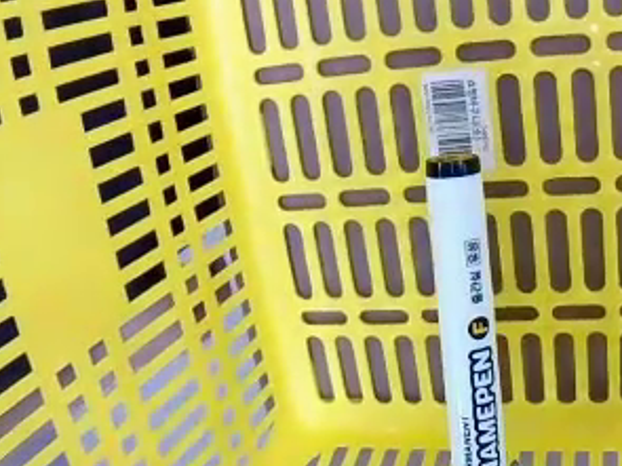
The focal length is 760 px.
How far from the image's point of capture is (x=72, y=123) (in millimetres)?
251

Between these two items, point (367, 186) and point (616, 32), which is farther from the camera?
point (367, 186)

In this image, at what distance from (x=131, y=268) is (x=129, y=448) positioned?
0.065m

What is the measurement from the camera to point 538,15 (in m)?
0.269

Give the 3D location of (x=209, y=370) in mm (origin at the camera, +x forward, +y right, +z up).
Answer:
(313, -43, -56)

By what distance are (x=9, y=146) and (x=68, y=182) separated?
0.028m

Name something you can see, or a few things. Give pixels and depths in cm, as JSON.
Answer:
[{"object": "marker", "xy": [464, 348], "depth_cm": 13.0}, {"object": "basket", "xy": [20, 199], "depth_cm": 23.0}]

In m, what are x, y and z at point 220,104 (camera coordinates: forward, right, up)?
(0.322, -0.040, 0.055)

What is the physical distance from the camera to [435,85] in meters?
0.290

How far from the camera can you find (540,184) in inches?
11.34

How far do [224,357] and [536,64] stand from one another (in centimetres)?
17.5

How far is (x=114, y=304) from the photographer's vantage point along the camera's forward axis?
0.878ft

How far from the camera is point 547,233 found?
0.963ft

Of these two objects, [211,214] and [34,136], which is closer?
[34,136]

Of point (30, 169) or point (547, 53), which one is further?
point (547, 53)

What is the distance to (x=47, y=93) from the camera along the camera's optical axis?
240 mm

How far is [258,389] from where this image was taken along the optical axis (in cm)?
34.6

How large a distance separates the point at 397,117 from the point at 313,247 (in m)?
0.070
